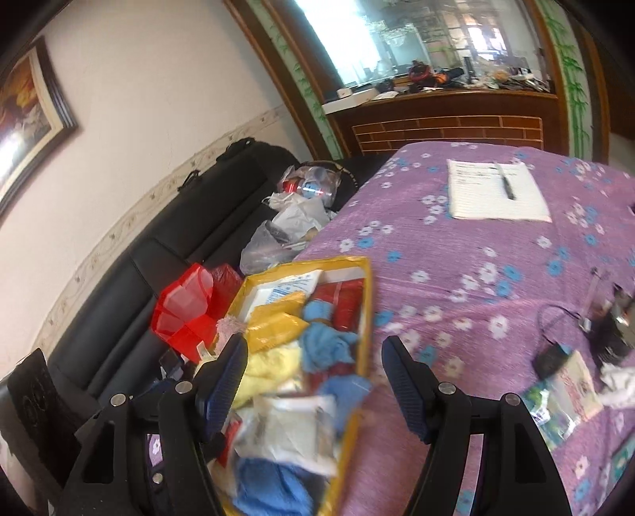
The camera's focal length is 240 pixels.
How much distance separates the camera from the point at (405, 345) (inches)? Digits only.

9.1

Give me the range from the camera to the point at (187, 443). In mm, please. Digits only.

48

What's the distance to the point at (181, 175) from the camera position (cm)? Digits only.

112.2

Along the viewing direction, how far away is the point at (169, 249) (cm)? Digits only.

94.3

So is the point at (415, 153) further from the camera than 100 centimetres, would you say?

No.

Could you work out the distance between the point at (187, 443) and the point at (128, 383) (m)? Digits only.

1.123

